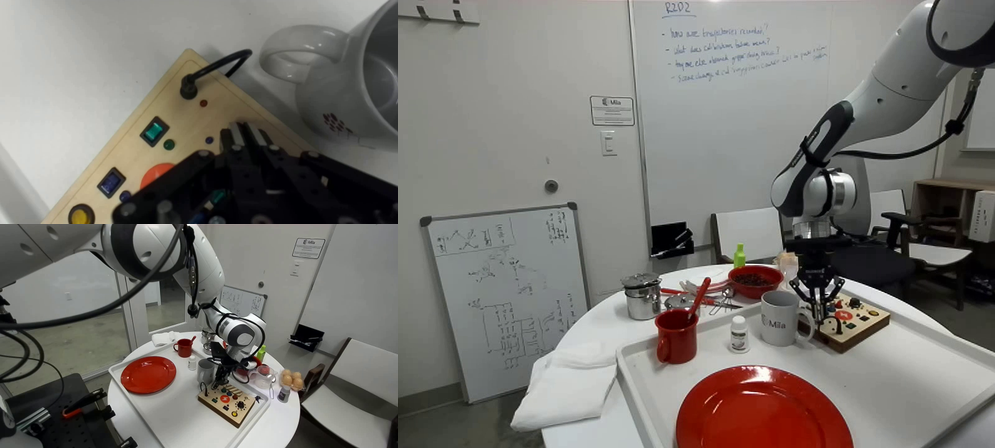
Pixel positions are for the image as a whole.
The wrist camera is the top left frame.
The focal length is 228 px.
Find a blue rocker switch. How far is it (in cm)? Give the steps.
Position in the image: (111, 183)
Opposite edges: (102, 193), (119, 172)
Span in the image = √((119 − 102)² + (193 − 172)²) = 27 px
Physical span ≈ 2.1 cm
Depth = focal length × physical span ÷ span in the image = 228 × 2.1 ÷ 27 = 17.7 cm
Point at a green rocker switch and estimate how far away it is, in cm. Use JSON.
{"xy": [154, 132], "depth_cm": 17.5}
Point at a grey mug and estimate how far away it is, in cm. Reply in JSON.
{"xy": [336, 93], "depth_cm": 12.1}
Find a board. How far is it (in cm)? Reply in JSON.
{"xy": [174, 107], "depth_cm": 17.4}
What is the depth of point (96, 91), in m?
0.220
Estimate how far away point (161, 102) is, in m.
0.175
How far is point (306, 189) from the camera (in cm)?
9.1
